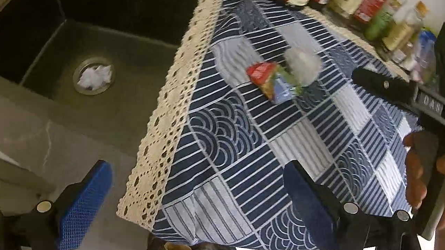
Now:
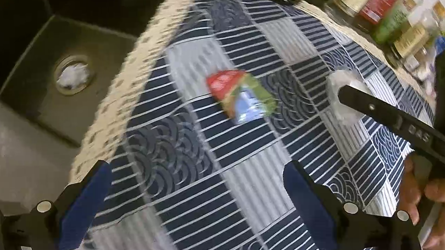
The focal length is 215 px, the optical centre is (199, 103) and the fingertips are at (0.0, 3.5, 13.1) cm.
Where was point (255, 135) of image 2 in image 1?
[288, 113]
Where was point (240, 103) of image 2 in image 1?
[276, 87]
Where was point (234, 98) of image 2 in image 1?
[272, 83]
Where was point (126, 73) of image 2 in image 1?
[179, 65]
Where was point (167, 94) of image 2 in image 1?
[217, 82]
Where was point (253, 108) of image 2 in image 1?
[286, 91]
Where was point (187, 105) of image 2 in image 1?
[235, 90]
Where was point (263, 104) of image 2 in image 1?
[293, 87]
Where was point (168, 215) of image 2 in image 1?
[233, 181]
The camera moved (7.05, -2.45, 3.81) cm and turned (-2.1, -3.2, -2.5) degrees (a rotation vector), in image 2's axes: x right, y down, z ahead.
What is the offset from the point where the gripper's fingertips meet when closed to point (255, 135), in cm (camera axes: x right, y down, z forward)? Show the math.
Same point in image 1: (288, 113)
Lens distortion: too large to triangulate
Estimated depth ≈ 21.5 cm
Right of the camera ≈ 5.8 cm
Down from the camera ≈ 3.3 cm
From the fingertips = (right, down, depth) - fingertips = (5.8, 3.3, 21.5) - (0.0, 3.5, 13.1) = (5.8, -0.2, 8.4) cm
If I closed now, would that point be between the fingertips? no
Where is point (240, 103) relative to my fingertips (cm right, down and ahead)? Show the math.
Same point in image 1: (276, 87)
Lens distortion: too large to triangulate
Estimated depth ≈ 20.7 cm
Right of the camera = (x - centre x) · depth / focal length = (240 - 199) · 20.7 / 215 = 3.9 cm
Down from the camera = (y - centre y) · depth / focal length = (103 - 103) · 20.7 / 215 = 0.0 cm
From the fingertips = (right, down, depth) - fingertips = (3.9, 0.0, 20.7) - (0.0, 3.5, 13.1) = (3.9, -3.5, 7.6) cm
If I closed now, would that point be between the fingertips? no
